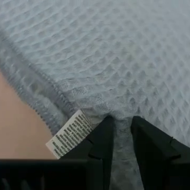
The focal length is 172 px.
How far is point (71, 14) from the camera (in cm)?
13.2
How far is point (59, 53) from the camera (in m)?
0.129
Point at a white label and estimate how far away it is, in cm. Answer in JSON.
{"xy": [68, 134], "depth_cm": 11.7}
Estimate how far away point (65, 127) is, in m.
0.117
